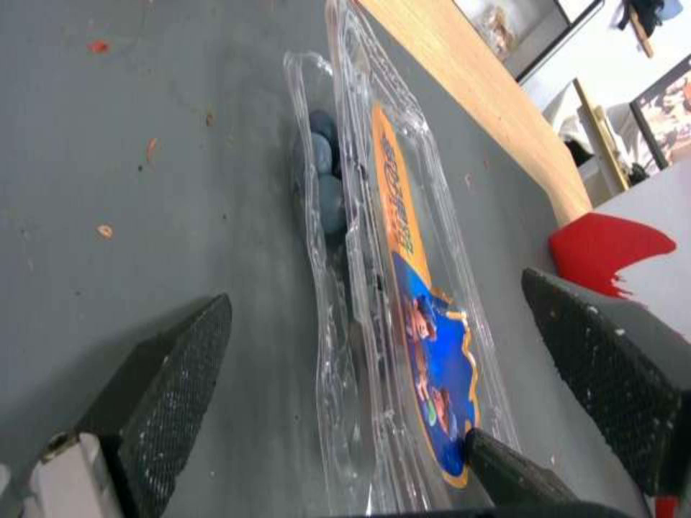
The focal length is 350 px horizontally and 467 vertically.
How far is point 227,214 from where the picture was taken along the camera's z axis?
0.139 m

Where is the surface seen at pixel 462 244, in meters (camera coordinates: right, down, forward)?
(0.087, -0.010, 0.255)

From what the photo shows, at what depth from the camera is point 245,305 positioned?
0.130 metres

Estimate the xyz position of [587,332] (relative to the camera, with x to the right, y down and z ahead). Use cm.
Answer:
(6.1, 1.3, 8.6)

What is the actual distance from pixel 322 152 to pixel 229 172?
4.3cm

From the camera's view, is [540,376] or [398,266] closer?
[398,266]

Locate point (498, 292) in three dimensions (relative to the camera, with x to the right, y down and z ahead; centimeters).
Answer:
(11.7, 1.7, 26.4)

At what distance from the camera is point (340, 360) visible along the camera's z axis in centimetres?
14.6

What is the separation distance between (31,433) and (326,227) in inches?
4.37

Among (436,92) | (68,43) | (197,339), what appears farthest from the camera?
(436,92)

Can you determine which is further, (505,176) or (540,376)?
(505,176)

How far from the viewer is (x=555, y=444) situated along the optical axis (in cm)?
23.7

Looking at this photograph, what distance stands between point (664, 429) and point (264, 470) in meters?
0.103

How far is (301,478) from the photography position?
0.120 metres

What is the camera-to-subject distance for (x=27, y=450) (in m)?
0.082

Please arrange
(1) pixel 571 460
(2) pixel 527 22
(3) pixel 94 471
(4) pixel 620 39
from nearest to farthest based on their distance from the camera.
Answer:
(3) pixel 94 471
(1) pixel 571 460
(4) pixel 620 39
(2) pixel 527 22

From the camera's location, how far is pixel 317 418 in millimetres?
132

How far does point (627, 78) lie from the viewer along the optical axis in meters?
2.499

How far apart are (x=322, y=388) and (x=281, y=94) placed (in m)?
0.118

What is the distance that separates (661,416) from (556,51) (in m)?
3.221

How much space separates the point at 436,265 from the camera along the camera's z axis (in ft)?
0.750

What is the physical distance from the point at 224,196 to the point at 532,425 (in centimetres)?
21.6

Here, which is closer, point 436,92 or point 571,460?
point 571,460
